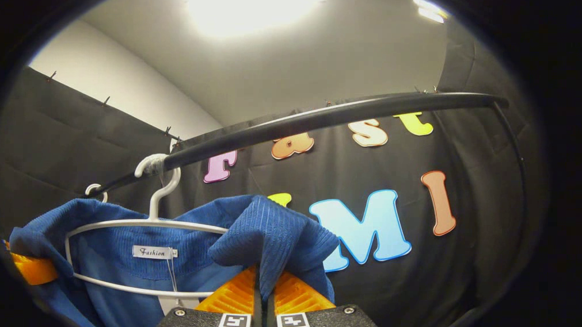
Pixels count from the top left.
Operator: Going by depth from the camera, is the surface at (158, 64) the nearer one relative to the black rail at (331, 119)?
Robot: no
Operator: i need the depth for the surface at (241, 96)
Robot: 2.36 metres
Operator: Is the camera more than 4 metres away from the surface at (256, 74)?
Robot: no
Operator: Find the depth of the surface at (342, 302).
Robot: 0.43 metres
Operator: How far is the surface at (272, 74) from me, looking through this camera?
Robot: 2.05 metres
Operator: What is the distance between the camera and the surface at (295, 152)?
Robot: 0.89 metres
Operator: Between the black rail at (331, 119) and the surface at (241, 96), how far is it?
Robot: 2.54 metres
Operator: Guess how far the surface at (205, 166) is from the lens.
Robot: 0.97 metres
